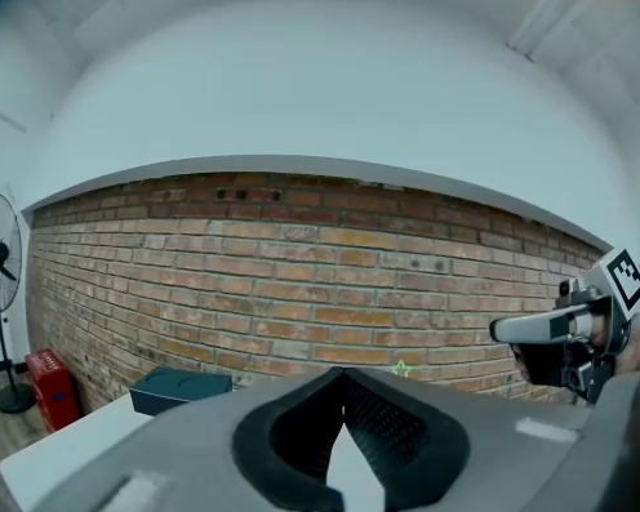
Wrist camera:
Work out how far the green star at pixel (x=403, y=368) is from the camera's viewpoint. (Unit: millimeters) ~504 millimeters
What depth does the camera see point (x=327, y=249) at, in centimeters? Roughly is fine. ~57 centimeters
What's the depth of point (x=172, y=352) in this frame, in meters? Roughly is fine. ~0.55 meters
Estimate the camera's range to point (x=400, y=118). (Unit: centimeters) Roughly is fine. ~48 centimeters
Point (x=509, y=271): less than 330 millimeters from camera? nope
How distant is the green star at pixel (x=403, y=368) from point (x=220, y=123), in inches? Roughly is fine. ~36 inches
